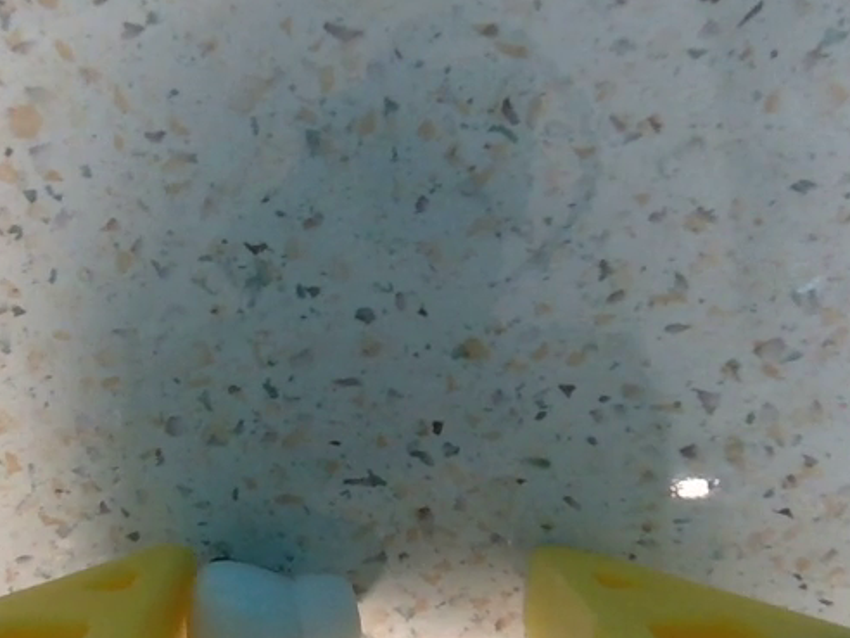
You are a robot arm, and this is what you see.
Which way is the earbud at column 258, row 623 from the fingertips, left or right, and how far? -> Just about 0.013 meters to the left.
